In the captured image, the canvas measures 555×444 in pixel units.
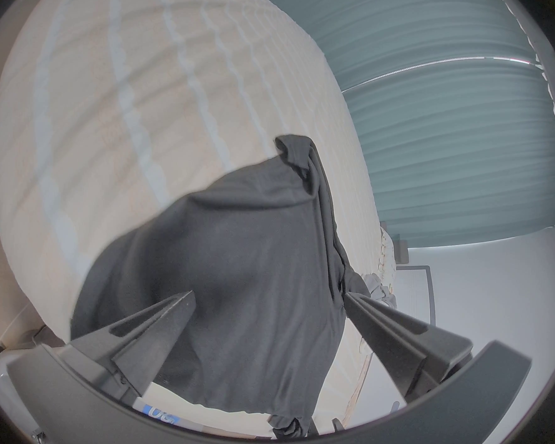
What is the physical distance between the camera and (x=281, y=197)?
190 millimetres

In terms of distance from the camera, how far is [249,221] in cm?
17.4

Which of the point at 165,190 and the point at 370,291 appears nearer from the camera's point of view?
the point at 165,190

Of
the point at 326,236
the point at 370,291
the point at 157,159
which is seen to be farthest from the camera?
the point at 370,291

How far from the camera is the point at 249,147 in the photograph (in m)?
0.185

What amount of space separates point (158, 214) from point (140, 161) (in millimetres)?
44

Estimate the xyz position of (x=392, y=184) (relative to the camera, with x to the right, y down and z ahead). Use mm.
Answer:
(1082, -348, 1338)

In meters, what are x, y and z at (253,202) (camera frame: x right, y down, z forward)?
(-0.025, -0.020, 0.167)

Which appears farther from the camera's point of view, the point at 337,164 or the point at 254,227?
the point at 337,164

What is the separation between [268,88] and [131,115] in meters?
0.226

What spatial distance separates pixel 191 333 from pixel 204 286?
41 millimetres

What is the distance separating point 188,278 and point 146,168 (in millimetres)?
93

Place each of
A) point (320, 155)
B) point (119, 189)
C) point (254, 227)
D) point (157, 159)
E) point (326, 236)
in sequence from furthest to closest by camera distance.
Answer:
point (320, 155), point (326, 236), point (254, 227), point (157, 159), point (119, 189)

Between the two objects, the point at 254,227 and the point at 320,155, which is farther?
the point at 320,155

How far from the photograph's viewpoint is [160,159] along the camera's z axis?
10.7 centimetres

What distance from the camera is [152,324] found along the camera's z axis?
2.03 inches

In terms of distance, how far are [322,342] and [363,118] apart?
5.187 feet

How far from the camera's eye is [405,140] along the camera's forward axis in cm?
108.2

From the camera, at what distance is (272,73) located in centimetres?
24.3

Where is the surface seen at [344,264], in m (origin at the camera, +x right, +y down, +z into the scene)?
(0.161, 0.101, 0.370)

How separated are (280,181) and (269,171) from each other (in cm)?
2.2

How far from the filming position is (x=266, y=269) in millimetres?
188

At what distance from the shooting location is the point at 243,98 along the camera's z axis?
0.593 ft
